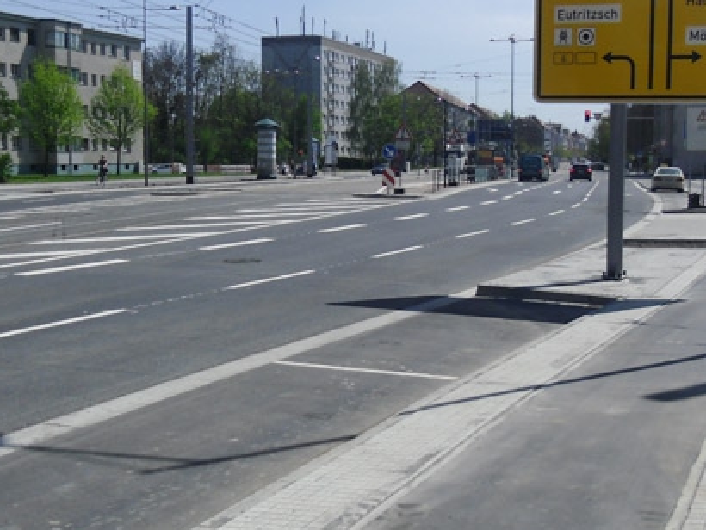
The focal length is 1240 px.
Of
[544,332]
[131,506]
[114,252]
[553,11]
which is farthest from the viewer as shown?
[114,252]

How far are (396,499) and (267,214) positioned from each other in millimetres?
29615

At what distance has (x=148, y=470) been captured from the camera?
25.6ft

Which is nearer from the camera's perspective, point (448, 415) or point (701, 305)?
point (448, 415)

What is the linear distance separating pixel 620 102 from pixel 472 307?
11.9 feet

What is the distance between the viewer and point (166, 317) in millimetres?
14573

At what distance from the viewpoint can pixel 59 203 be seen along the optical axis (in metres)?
43.1

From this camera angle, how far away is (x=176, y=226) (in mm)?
30551

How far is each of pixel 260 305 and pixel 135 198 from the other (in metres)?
31.5

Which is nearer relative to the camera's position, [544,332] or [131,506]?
[131,506]

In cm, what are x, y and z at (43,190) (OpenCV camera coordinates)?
(-1421, -345, 5782)

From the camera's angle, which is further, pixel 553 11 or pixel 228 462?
pixel 553 11

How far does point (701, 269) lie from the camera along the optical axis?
21766mm

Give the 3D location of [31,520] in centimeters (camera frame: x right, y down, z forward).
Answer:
(-172, 137, 671)

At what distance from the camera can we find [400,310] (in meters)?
15.8

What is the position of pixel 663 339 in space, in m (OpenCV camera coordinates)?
(3.44, 0.83, 13.59)

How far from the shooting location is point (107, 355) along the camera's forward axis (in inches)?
471

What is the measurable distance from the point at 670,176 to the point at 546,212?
88.5ft

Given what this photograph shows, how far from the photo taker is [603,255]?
2464cm

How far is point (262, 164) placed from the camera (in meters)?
77.2

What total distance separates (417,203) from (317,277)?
1075 inches

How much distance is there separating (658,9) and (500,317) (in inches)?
192

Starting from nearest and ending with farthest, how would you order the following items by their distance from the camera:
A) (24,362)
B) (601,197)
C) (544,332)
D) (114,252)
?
(24,362) → (544,332) → (114,252) → (601,197)
